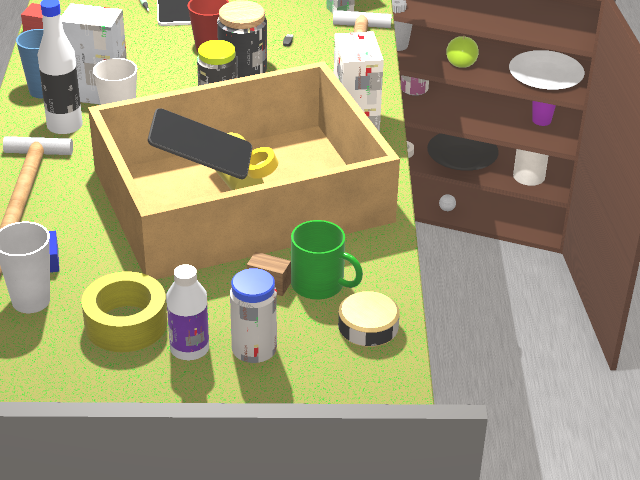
Q1. So is the hammer seen at column 29, row 169 further from the camera than 0.9m, would you say? Reply YES or NO.
A1. YES.

Q2. Is the box seen at column 360, row 70 nearer to the point the photo was taken from than the bottle seen at column 187, row 315? Reply YES or NO.
A2. NO.

Q3. The phone seen at column 200, row 143 — depth? Answer in m.
A3. 2.01m.

Q4. Can you tell how far the point at column 385, row 402 is from the camera? Answer in m.
A4. 1.76m.

Q5. I want to know how far the point at column 308, row 101 is from the camera. Answer in m.
A5. 2.23m.

Q6. Judging from the image, how far is the hammer seen at column 29, row 169 from the phone seen at column 200, row 143? Answer in m.
A6. 0.30m.

Q7. Which is closer to where the photo was taken from, the point at column 195, row 80 or the point at column 318, row 197?
A7. The point at column 318, row 197.

Q8. The point at column 284, row 143 and the point at column 65, row 323: which is further from the camera?
A8. The point at column 284, row 143.

